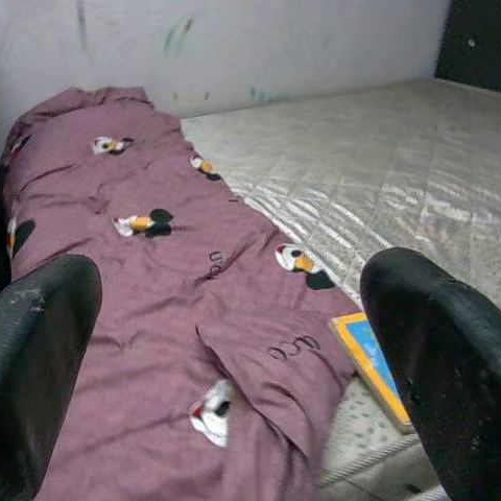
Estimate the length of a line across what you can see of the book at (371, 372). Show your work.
True span ≈ 15.5 cm
Endpoints: (345, 315), (398, 428)
Span in the image = √((398 − 345)² + (428 − 315)²) = 125 px
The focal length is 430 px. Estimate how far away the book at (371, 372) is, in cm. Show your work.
Distance = focal length × true span ÷ span in the image = 430 × 15.5 ÷ 125 = 53.3 cm
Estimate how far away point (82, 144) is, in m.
1.16
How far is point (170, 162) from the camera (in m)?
1.06
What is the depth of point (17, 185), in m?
1.06
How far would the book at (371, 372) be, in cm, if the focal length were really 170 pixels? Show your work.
Distance = focal length × true span ÷ span in the image = 170 × 15.5 ÷ 125 = 21.1 cm
